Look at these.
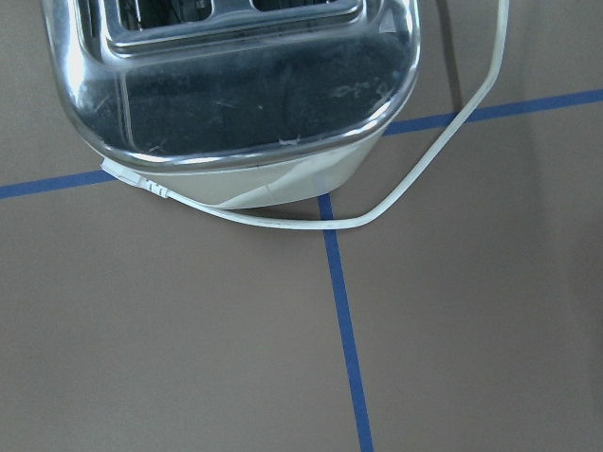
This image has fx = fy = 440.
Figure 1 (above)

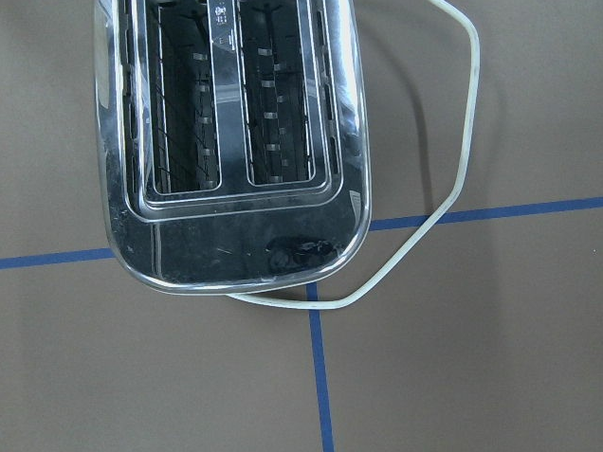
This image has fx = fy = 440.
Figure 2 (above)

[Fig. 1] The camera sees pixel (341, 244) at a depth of 14.0 inches.
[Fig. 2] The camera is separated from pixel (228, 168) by 9.7 inches.
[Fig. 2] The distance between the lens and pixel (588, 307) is 16.2 inches.
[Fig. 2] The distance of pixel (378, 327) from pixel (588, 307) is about 7.8 inches.
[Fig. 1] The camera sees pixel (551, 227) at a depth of 14.0 inches.
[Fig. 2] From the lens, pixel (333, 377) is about 16.1 inches away.
